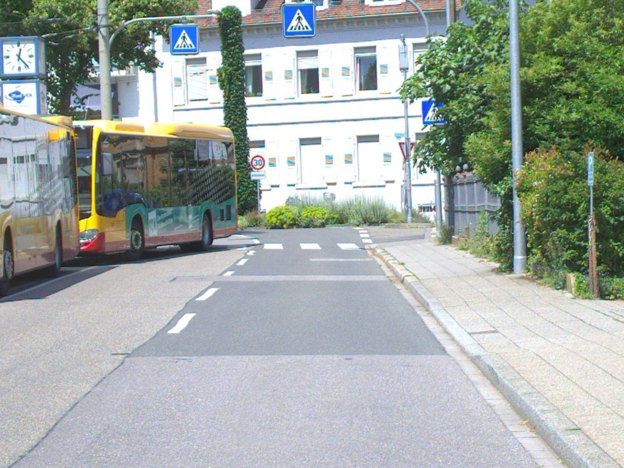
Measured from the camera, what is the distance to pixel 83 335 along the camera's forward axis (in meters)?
20.2

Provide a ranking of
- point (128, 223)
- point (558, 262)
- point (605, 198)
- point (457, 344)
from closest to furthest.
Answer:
point (457, 344) → point (605, 198) → point (558, 262) → point (128, 223)

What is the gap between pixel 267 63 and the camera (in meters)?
79.9

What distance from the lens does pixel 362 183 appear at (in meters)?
78.1

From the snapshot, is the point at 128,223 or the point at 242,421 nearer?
the point at 242,421

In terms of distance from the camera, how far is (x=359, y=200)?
7279 centimetres

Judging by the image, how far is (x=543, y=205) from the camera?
26.0 meters

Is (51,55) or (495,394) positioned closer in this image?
(495,394)

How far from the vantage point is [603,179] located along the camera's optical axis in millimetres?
23518

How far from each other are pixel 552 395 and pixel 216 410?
233 centimetres

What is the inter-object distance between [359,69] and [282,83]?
3.51 m

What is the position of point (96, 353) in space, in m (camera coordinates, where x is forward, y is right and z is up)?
(17.79, -2.01, -1.11)

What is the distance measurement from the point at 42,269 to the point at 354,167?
48.6 meters

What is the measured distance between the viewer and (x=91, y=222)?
36742 mm

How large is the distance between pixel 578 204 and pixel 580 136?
2.89 feet

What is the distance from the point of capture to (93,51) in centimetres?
5878

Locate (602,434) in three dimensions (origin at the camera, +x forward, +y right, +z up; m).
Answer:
(11.00, 1.68, -1.15)

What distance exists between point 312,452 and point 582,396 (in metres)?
2.66

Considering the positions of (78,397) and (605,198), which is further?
(605,198)

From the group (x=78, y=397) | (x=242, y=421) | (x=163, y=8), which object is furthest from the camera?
(x=163, y=8)

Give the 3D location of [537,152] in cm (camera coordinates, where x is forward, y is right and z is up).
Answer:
(2766, 328, 117)

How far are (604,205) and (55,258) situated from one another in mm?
11454

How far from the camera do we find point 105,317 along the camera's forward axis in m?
22.8
